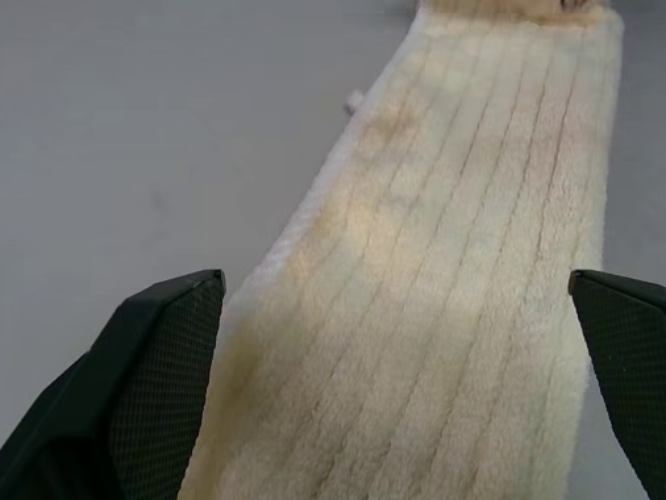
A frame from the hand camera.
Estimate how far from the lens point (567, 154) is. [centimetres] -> approximately 20.9 centimetres
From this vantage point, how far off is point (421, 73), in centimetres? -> approximately 26.6 centimetres
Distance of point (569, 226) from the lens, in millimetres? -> approximately 181 millimetres
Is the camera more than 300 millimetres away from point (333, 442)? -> nope
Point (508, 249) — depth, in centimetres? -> approximately 17.5 centimetres
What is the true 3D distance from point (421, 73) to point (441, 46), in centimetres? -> approximately 3.1 centimetres
